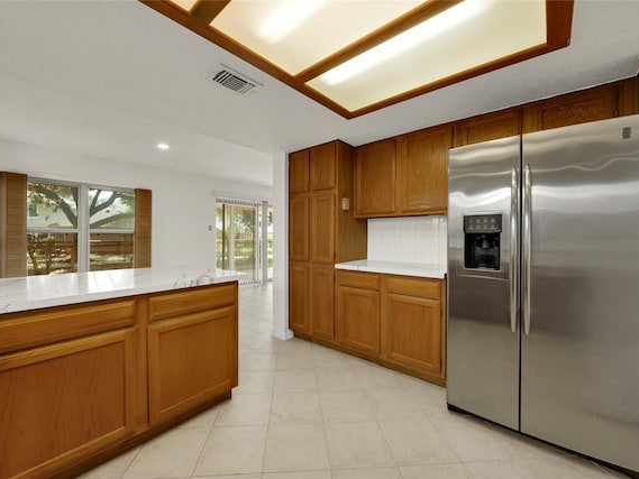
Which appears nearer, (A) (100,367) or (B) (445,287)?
(A) (100,367)

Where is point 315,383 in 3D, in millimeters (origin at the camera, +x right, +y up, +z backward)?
(-40, -1188, -2351)

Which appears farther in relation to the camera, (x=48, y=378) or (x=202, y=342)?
(x=202, y=342)

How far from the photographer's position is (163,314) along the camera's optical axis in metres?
1.65

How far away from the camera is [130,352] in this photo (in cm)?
152

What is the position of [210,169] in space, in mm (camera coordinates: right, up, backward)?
(-1985, 1264, -5128)

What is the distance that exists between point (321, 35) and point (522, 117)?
1.68 m

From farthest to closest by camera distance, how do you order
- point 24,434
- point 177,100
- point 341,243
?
point 341,243, point 177,100, point 24,434

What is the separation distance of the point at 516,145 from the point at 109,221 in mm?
5431

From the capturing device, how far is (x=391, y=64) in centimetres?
187

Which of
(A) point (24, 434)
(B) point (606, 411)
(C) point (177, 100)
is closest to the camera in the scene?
(A) point (24, 434)

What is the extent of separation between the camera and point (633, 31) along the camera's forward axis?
1454mm

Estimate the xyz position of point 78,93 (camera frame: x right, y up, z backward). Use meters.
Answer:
(-1.73, 1.05, -2.00)

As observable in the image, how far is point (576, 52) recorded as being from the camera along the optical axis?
1.60m

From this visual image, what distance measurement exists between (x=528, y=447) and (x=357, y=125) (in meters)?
2.59

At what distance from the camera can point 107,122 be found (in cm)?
296

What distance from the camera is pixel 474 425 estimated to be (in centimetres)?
185

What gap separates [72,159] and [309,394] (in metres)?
4.60

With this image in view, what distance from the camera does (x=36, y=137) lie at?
3.38 metres

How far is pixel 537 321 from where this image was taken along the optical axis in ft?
5.34

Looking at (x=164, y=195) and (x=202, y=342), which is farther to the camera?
(x=164, y=195)

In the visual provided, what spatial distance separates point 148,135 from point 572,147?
3902mm

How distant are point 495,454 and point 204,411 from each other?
1.79m
